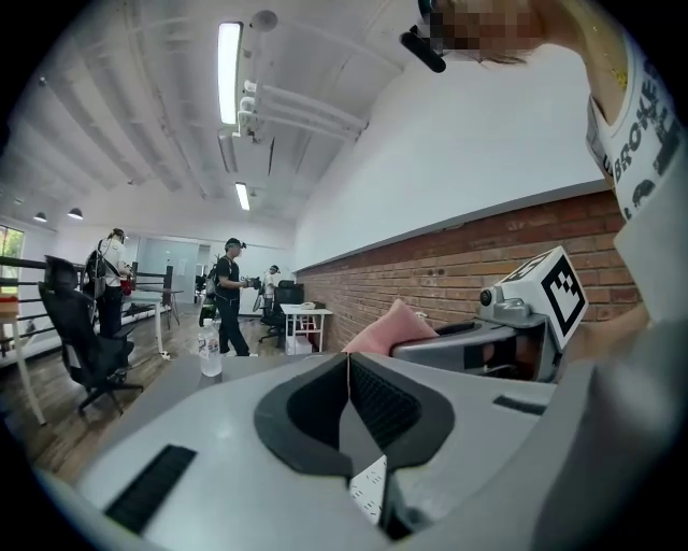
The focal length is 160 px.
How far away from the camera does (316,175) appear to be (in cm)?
295.4

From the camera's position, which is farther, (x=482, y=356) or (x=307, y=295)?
(x=307, y=295)

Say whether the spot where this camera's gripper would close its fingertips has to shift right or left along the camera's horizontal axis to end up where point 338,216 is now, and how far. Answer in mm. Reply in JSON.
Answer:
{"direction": "left", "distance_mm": 97}

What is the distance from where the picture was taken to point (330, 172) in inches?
96.97

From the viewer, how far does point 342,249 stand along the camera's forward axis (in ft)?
5.66

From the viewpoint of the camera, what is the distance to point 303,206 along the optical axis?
417.0cm

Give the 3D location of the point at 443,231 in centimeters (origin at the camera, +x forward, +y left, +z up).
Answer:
(83.0, -55.8, 24.0)

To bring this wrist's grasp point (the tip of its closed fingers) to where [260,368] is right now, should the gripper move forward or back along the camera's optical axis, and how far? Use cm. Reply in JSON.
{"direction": "forward", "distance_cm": 44.5}

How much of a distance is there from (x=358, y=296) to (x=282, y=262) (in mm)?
3885

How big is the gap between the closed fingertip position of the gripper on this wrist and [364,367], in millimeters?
22

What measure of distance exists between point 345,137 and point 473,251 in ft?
6.14

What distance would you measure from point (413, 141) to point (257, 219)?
16.103 feet

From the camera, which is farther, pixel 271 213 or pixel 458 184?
pixel 271 213

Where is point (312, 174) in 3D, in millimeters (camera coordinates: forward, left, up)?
(2917, 658, 1976)

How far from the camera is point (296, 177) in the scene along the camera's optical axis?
298.4 cm

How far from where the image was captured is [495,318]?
12.8 centimetres

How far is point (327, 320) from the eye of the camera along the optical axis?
2270 mm

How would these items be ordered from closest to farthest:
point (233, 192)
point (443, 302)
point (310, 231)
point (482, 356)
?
1. point (482, 356)
2. point (443, 302)
3. point (310, 231)
4. point (233, 192)

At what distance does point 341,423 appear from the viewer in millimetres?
326

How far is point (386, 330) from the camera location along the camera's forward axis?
0.451ft

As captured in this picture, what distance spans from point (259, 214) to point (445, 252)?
521.1 cm

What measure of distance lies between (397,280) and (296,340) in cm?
184.2

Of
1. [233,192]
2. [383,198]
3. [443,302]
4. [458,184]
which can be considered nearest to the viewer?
[458,184]

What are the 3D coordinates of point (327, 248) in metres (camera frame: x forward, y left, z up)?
(2.166, 0.243, 0.350)

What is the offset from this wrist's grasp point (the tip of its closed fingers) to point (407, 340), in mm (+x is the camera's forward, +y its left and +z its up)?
(26, -49, -7)

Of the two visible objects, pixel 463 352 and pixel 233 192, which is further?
pixel 233 192

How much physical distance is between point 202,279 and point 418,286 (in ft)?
19.41
